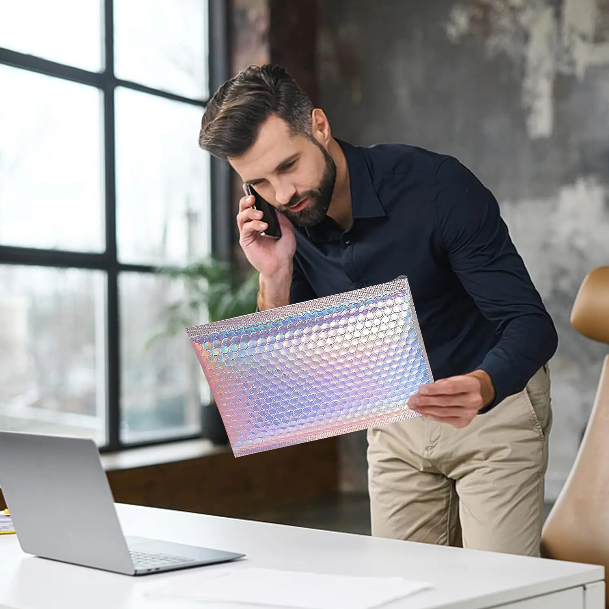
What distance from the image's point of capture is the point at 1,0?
4.45 meters

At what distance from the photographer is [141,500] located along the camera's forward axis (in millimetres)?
4445

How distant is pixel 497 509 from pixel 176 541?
26.5 inches

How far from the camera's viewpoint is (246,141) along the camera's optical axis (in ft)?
5.73

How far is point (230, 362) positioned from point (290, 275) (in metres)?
0.63

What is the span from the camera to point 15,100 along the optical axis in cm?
445

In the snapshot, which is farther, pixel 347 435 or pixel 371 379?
pixel 347 435

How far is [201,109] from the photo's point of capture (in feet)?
17.9

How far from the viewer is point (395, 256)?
5.96 ft

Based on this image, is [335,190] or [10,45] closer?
[335,190]

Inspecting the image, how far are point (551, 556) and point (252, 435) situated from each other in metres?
0.66

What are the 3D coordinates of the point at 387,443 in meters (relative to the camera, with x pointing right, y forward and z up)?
(0.17, 1.90, -0.28)

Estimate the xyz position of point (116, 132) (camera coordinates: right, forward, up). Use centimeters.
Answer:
(-99, 493, 91)

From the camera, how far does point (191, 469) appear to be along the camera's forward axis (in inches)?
187

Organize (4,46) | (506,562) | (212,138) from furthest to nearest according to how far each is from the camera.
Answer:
(4,46) → (212,138) → (506,562)

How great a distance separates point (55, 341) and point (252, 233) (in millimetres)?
2975

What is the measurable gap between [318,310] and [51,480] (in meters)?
0.44

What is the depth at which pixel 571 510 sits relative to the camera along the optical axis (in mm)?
1675

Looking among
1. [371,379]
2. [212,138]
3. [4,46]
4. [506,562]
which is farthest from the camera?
[4,46]

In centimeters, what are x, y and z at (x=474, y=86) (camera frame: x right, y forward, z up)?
(100, 549, 128)

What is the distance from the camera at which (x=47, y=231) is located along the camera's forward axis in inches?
180

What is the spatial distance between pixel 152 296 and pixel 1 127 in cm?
122

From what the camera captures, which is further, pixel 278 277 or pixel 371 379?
pixel 278 277
